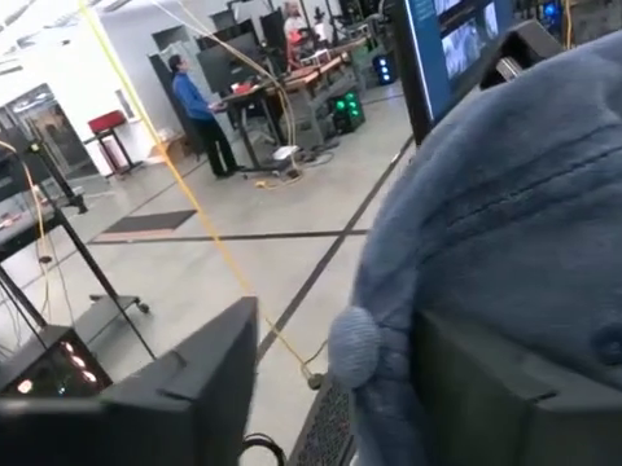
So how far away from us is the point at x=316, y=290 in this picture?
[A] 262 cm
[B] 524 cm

A

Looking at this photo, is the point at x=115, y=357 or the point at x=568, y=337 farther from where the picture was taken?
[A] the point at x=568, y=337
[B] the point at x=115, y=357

B

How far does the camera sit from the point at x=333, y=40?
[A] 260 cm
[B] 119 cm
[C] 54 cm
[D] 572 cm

D

